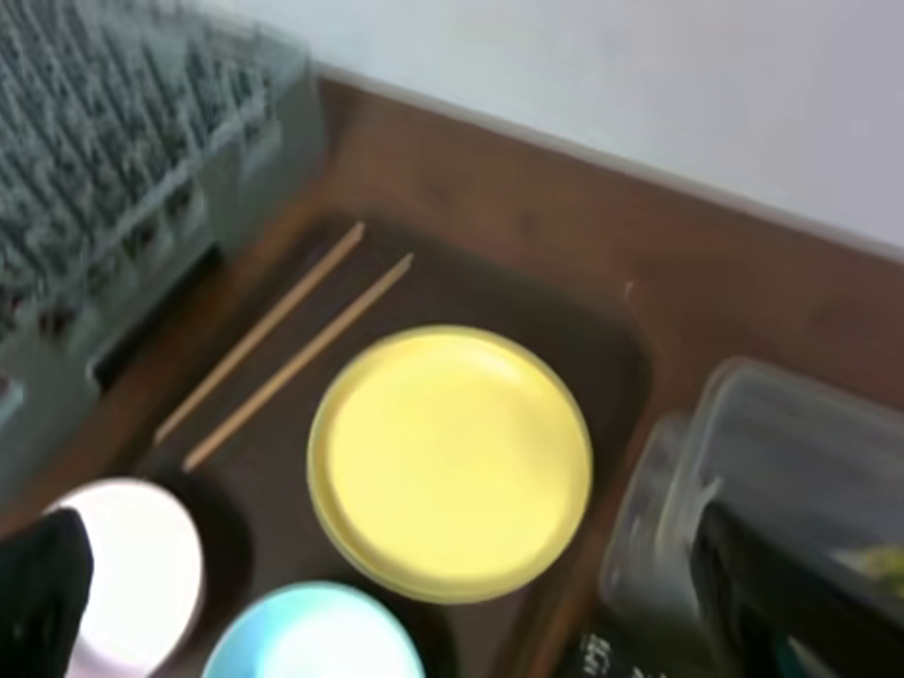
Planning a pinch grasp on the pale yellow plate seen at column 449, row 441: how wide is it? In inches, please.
Approximately 7.3 in.
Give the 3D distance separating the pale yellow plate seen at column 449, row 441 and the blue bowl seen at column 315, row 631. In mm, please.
Roughly 150 mm in a straight line.
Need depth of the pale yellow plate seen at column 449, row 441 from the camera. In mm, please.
Depth: 427 mm.
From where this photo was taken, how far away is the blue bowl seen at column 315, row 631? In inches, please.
13.8 in.
